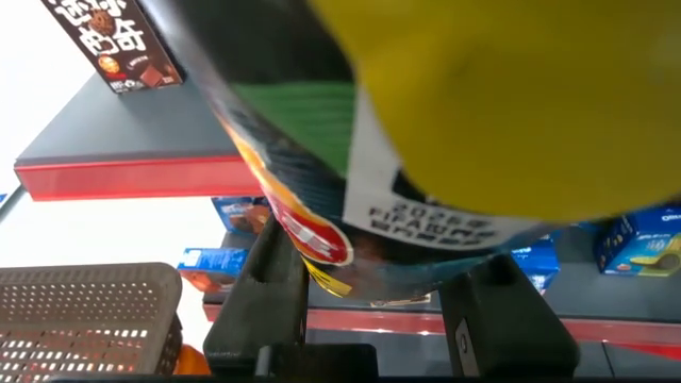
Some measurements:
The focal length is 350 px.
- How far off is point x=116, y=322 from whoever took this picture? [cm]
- ~35.5 cm
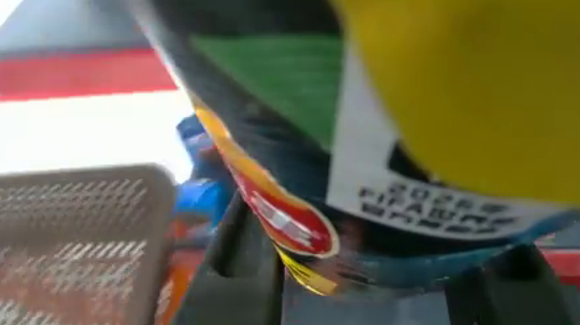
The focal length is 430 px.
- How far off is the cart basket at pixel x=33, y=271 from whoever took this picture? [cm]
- ~41.3 cm
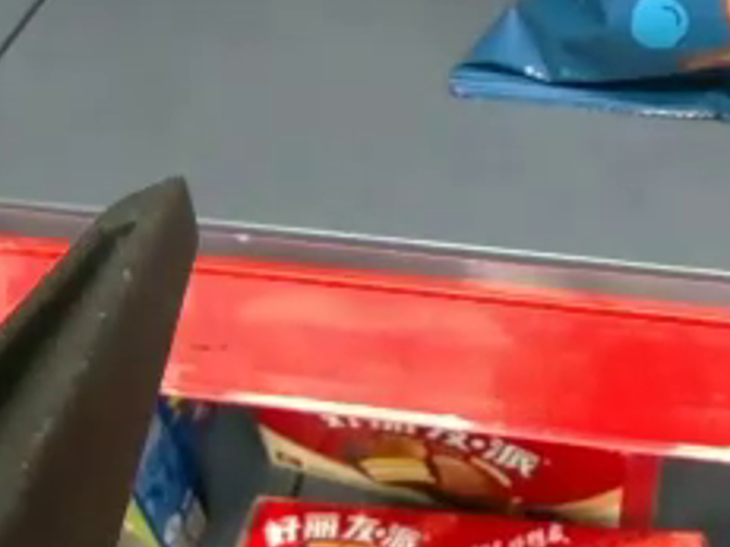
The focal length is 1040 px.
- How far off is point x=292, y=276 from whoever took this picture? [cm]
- ~27.5 cm
